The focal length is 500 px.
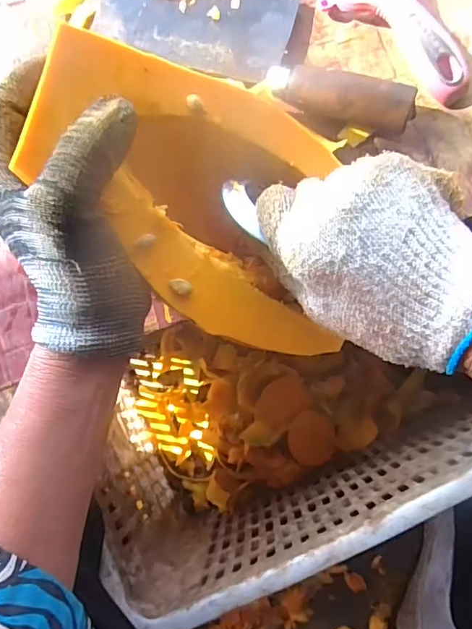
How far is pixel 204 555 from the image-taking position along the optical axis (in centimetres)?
50.3

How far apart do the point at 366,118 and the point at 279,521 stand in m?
0.393

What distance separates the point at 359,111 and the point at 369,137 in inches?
1.12

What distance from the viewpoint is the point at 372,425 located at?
628 mm

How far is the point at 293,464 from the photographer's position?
0.612 metres

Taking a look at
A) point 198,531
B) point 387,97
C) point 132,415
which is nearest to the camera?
point 387,97

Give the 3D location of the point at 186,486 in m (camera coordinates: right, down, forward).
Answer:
(-0.068, 0.235, 0.674)

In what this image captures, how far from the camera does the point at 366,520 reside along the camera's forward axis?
1.288ft

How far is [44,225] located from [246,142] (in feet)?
0.389

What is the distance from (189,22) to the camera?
38.3cm

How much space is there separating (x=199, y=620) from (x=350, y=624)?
0.348 metres

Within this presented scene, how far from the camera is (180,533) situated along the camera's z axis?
595 millimetres

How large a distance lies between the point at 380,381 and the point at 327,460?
121 millimetres

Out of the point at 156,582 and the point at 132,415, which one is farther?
the point at 132,415

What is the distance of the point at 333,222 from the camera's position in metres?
0.218

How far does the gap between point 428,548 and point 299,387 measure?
0.816 feet

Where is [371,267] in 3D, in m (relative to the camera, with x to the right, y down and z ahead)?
(0.059, -0.021, 0.219)

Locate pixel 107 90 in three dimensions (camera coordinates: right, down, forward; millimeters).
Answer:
(-59, -103, 235)

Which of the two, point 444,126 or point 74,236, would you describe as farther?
point 444,126

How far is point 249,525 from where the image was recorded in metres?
0.542

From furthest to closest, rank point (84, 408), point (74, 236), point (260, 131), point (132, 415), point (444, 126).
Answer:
1. point (132, 415)
2. point (444, 126)
3. point (260, 131)
4. point (84, 408)
5. point (74, 236)

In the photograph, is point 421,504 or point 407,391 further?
point 407,391

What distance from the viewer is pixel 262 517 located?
550 millimetres
